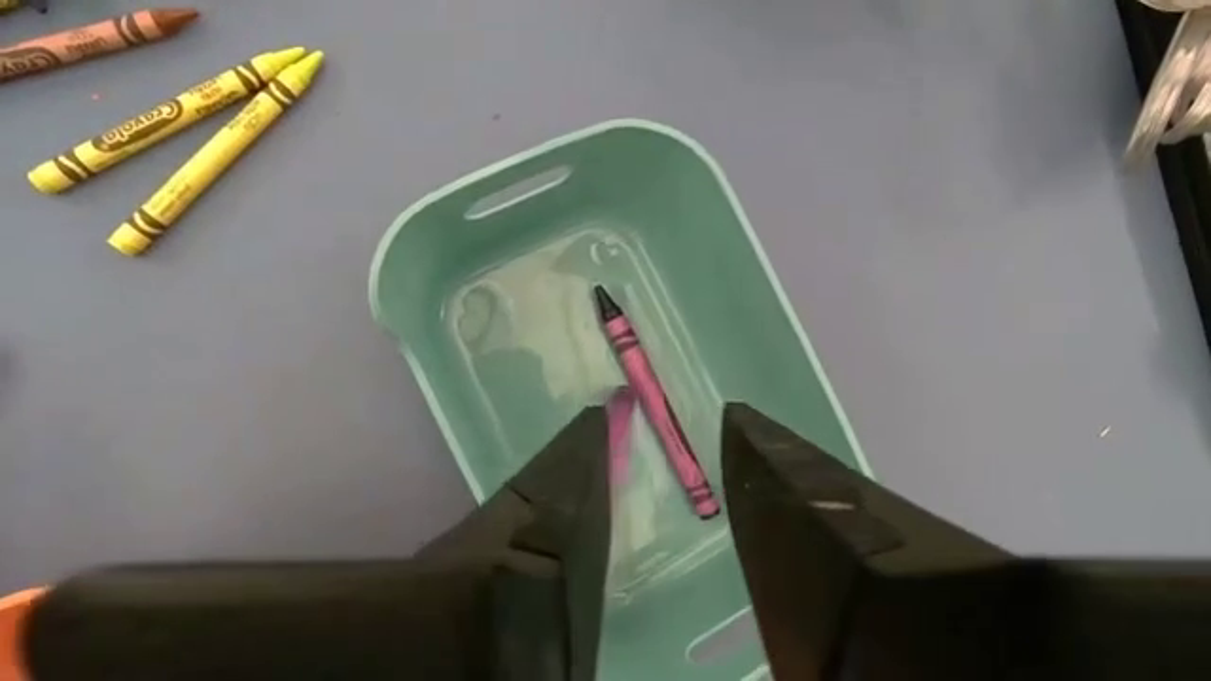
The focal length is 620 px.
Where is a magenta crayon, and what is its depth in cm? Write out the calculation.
Position in the image: (625, 339)
Endpoints: (596, 286), (711, 516)
Span in the image = sqrt((711 - 596)^2 + (516 - 286)^2) = 257 px
Real span ≈ 9.3 cm
Distance from the camera = focal length * real span / span in the image = 620 * 9.3 / 257 = 22.4 cm
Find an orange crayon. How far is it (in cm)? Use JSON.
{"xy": [35, 48], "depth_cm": 19.4}
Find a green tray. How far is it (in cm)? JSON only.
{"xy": [608, 209], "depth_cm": 21.9}
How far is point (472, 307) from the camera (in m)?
0.218
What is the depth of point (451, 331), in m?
0.216
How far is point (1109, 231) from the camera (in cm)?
27.5
